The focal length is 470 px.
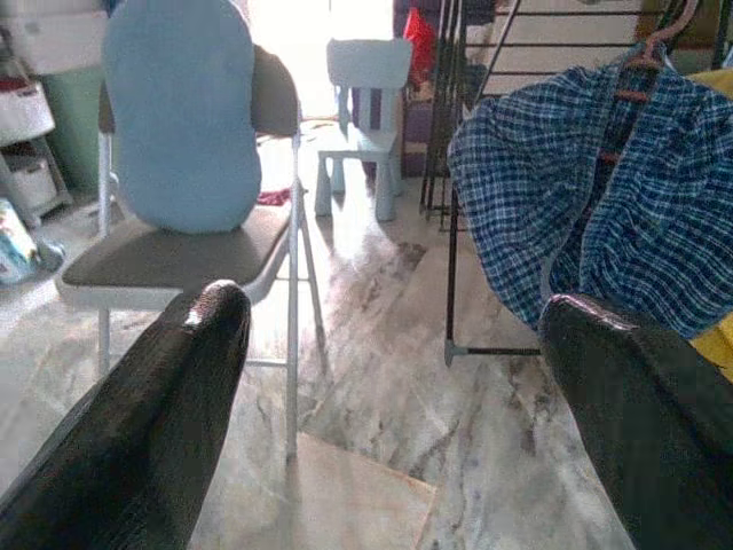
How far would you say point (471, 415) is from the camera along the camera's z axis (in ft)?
3.252

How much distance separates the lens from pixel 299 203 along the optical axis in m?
0.895

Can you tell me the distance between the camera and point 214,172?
84.1cm

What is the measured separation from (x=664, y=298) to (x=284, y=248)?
607 millimetres

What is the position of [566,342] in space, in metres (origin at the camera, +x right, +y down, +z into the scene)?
(0.040, 0.014, 0.093)

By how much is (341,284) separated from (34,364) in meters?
0.797

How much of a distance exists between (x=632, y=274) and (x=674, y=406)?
57.1 centimetres

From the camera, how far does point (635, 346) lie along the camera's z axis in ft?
0.237

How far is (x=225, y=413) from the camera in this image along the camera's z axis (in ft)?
0.284

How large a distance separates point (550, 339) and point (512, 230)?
553 mm

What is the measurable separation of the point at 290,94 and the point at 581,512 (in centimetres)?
92.7

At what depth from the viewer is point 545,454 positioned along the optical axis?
2.999 ft

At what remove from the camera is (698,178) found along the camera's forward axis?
48.5 cm

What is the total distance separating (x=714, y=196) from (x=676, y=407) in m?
0.542

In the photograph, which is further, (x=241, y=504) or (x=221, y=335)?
(x=241, y=504)

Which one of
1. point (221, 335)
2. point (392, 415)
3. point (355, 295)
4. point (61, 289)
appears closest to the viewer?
point (221, 335)

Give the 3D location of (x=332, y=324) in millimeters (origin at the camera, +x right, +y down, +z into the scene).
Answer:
(-100, 134, 1237)

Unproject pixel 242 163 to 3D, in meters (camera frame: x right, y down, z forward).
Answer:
(-0.235, -0.204, 0.847)

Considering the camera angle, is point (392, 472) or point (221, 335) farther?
point (392, 472)

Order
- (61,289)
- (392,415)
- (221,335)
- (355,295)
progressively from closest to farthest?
1. (221,335)
2. (61,289)
3. (392,415)
4. (355,295)

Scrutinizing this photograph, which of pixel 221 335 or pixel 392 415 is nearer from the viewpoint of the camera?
pixel 221 335

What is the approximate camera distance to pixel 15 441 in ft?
3.042

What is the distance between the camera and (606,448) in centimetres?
7.9
